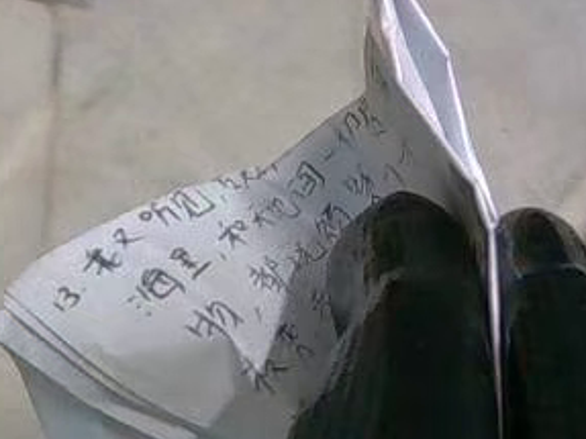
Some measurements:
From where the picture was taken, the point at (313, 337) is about 11.9cm away.
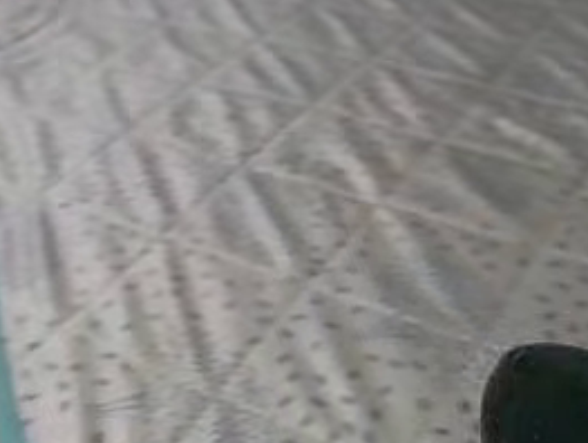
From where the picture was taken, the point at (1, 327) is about 47.9cm away.
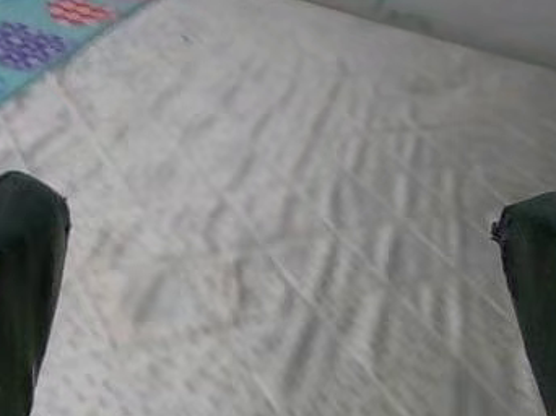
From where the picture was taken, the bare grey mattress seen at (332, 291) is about 67.6cm away.
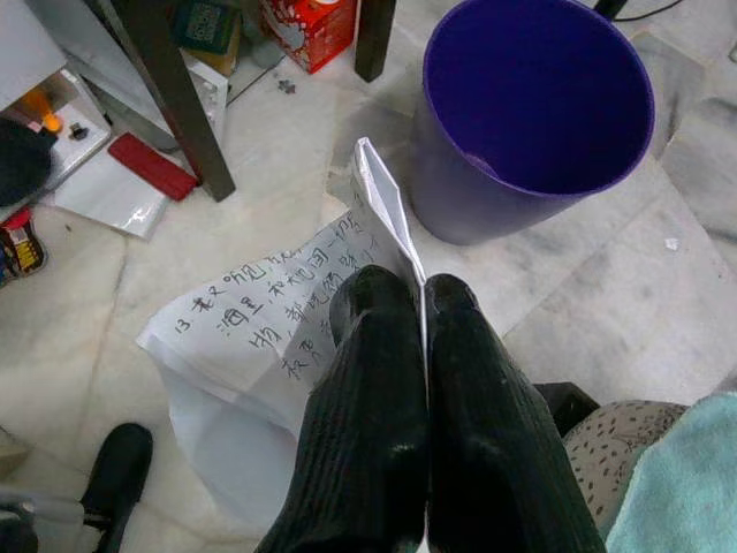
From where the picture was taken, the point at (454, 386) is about 6.4cm away.
